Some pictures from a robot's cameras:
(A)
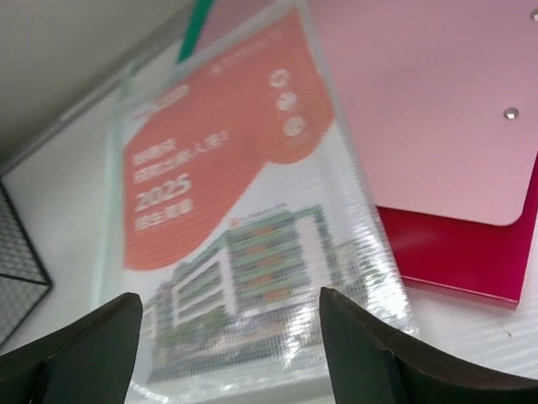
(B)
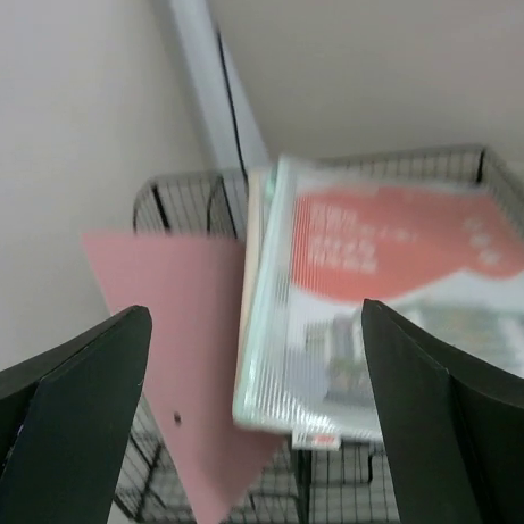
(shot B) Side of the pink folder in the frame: left.
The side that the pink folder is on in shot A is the right.
